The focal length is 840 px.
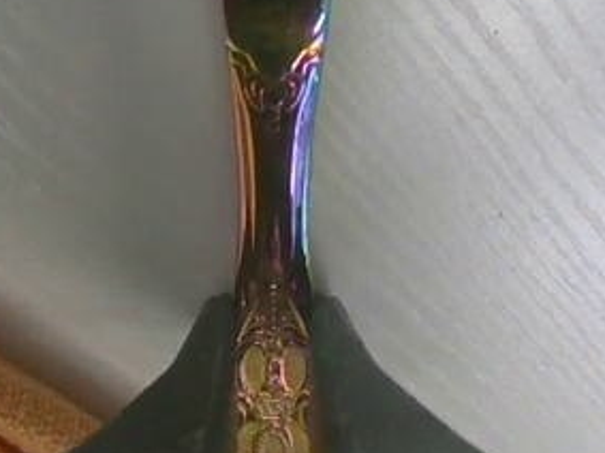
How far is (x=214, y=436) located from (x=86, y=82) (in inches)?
2.40

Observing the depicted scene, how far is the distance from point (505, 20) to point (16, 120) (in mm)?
75

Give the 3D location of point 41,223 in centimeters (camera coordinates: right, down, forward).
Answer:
(-4.3, -0.1, 13.7)

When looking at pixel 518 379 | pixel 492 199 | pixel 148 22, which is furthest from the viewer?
pixel 518 379

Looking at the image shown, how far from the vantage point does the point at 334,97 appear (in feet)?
0.415

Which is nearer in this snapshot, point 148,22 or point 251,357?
point 148,22

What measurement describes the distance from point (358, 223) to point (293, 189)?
0.014 m

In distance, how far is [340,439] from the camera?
8.5 cm

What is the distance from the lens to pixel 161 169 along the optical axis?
13.3cm

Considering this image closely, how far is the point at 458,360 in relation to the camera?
6.33 inches

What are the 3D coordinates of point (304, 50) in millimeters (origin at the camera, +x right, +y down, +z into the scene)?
(0, -25, 118)

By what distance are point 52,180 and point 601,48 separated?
0.087 m

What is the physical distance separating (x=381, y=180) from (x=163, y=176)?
0.035 metres

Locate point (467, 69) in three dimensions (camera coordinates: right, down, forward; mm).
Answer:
(24, -23, 125)

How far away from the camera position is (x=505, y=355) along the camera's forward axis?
16.1cm

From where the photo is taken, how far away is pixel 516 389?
166 millimetres

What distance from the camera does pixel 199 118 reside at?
12.8 cm

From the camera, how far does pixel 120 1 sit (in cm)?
11.6

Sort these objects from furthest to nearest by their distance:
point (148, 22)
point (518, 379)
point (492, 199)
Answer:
point (518, 379) > point (492, 199) > point (148, 22)

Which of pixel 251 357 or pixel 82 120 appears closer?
pixel 82 120

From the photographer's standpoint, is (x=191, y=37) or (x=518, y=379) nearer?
(x=191, y=37)

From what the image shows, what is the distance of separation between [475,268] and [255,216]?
0.134ft

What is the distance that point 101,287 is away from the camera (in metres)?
0.146
